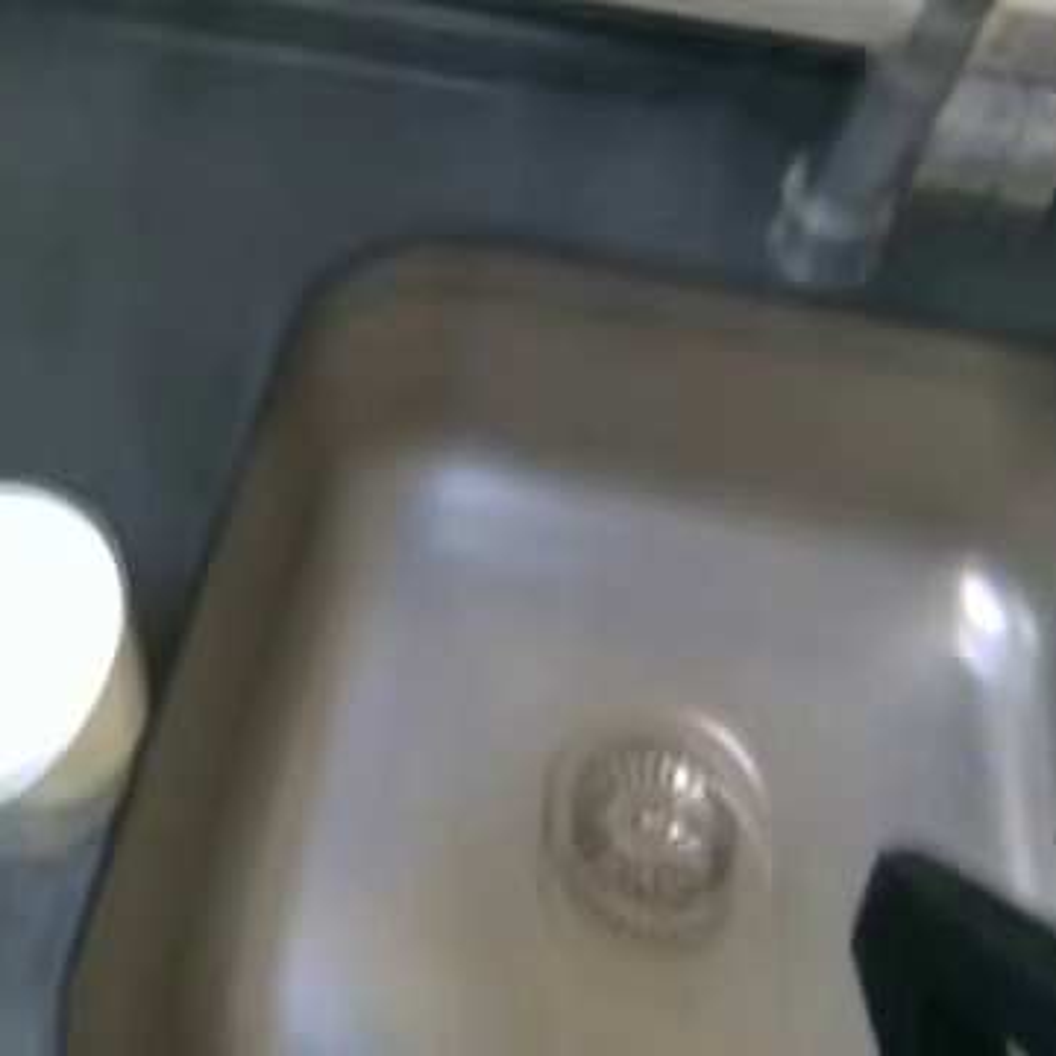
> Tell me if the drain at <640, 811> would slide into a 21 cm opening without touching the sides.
yes
